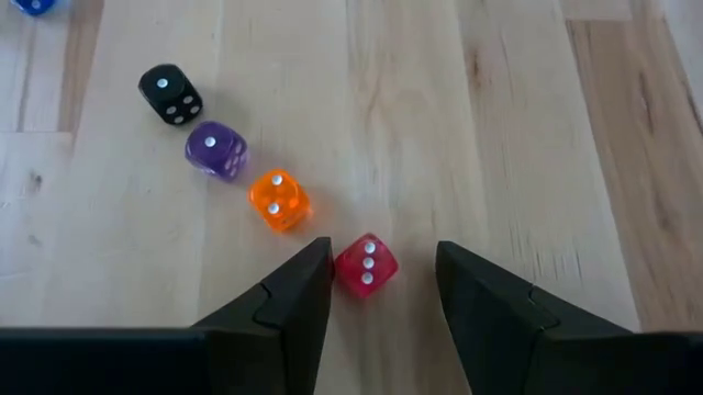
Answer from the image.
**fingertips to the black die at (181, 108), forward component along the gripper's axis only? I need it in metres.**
0.006 metres

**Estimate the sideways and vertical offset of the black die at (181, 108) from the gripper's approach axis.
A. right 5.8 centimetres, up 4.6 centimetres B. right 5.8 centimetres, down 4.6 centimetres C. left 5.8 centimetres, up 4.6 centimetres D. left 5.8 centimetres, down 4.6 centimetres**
C

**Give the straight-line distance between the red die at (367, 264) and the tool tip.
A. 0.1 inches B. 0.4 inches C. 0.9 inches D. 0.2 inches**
C

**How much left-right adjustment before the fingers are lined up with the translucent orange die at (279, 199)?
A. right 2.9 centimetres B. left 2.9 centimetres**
B

